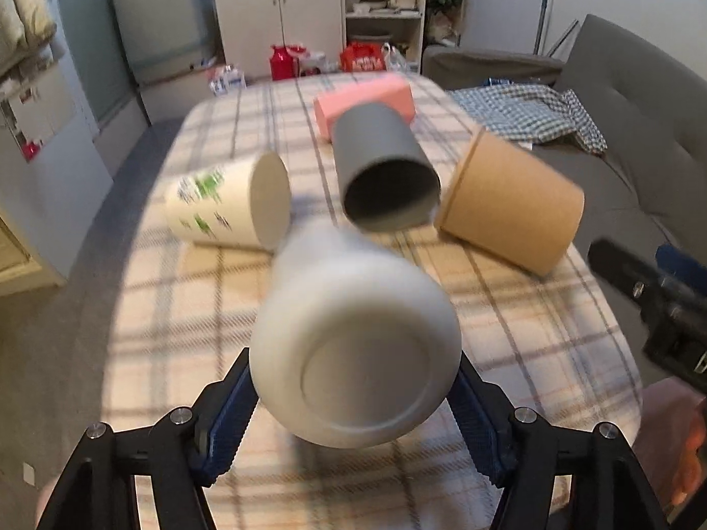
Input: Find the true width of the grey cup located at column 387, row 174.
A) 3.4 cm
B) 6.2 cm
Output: B
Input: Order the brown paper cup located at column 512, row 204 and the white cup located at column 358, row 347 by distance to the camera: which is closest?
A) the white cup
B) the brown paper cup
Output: A
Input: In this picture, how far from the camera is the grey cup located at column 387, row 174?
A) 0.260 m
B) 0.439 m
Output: A
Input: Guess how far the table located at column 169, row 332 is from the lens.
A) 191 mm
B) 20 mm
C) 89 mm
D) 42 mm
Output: A
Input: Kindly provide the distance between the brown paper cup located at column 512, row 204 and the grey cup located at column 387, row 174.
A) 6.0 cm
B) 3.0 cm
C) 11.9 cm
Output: C
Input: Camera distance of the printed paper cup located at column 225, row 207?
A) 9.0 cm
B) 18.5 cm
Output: B
